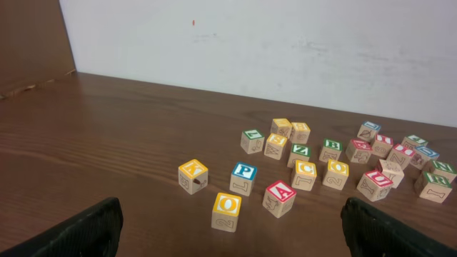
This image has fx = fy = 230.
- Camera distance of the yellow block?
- The depth is 304 millimetres.
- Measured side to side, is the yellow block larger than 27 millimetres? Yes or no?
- yes
